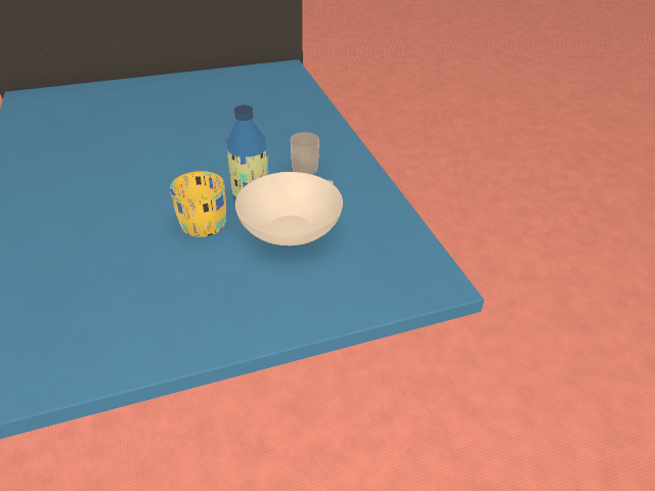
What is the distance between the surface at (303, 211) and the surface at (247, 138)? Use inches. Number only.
6.1

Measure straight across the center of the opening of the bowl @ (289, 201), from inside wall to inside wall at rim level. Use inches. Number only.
6.6

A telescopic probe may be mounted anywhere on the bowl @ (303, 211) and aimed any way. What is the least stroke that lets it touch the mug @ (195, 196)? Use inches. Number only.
0.8

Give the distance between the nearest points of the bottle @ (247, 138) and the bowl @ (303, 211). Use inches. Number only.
0.2

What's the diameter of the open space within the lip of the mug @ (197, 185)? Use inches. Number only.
3.0

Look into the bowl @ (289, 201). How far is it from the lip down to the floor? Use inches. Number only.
2.3

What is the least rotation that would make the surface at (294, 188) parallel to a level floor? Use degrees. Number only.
53

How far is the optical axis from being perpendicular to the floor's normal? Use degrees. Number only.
41

